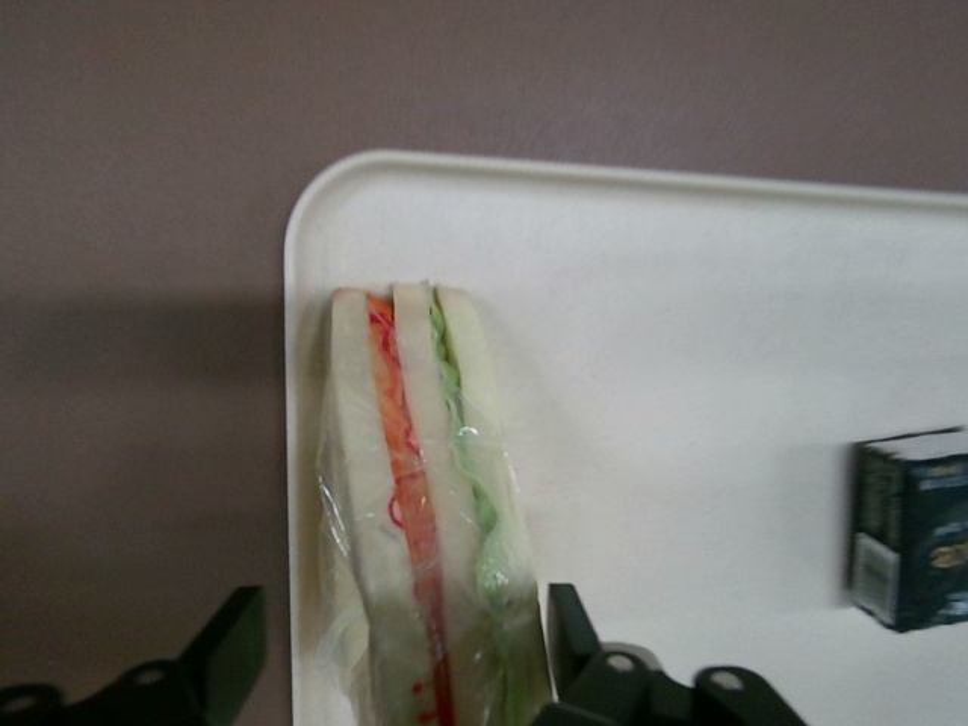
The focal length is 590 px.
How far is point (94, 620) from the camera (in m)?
0.220
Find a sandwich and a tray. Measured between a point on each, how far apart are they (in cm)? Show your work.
Sandwich: pixel (431, 516), depth ≈ 14.9 cm
Tray: pixel (696, 335), depth ≈ 22.3 cm
Difference in the image plane ≈ 10.6 cm
Depth difference = 22.3 − 14.9 = 7.4 cm
Total distance = √(difference in the image plane² + depth difference²) = √(10.6² + 7.4²) = 12.9 cm
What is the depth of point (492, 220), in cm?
20.6
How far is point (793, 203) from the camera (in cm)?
21.7
